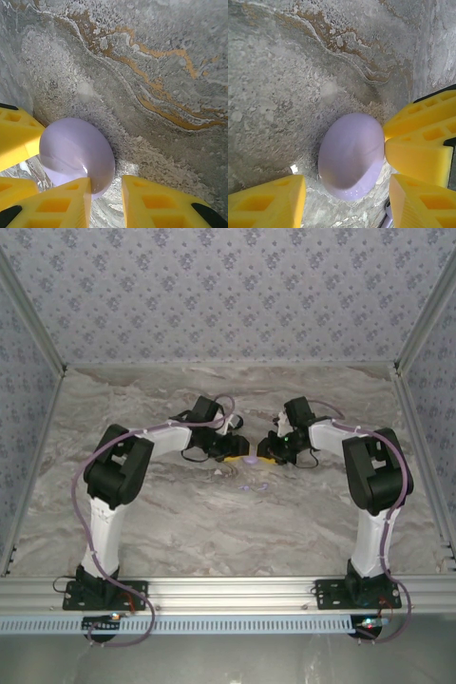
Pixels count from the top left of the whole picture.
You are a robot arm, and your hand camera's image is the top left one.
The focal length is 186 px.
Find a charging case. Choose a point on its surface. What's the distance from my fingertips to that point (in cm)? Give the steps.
Where the fingertips would meet: pixel (106, 184), depth ≈ 9.3 cm
Charging case: pixel (76, 154), depth ≈ 9.1 cm
Ahead = object depth − fingertip depth = 9.1 − 9.3 = -0.2 cm
Right of the fingertips ≈ -1.5 cm
Down from the fingertips ≈ -1.6 cm
Straight-line distance = √(ahead² + right² + down²) = √((-0.2)² + (-1.5)² + (-1.6)²) = 2.2 cm
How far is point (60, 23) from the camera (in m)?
0.101
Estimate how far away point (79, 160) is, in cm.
9.1
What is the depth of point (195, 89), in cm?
6.8
